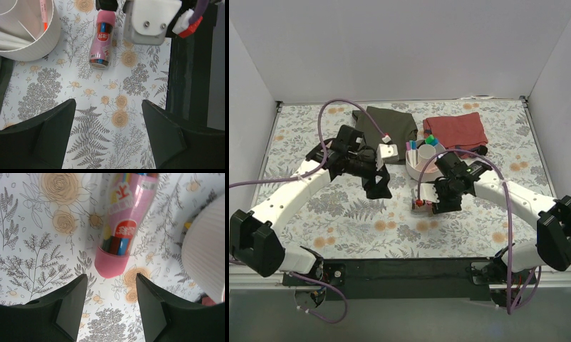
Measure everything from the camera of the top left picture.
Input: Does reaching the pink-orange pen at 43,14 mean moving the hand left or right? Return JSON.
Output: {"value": "left"}
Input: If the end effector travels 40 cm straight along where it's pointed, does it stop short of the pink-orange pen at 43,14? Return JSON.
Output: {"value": false}
